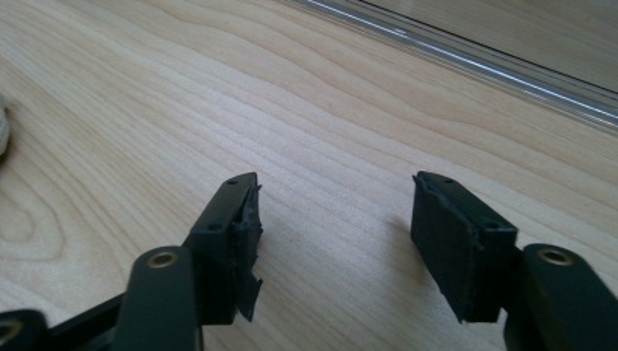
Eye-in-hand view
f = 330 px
- Which of these two is further from the camera: point <70, 279>, point <250, 14>?
- point <250, 14>
- Say the depth of point <452, 271>. (in cm)
- 7.3 cm
- If you measured from the camera, would point <378, 319> or point <386, 121> be closer?
- point <378, 319>
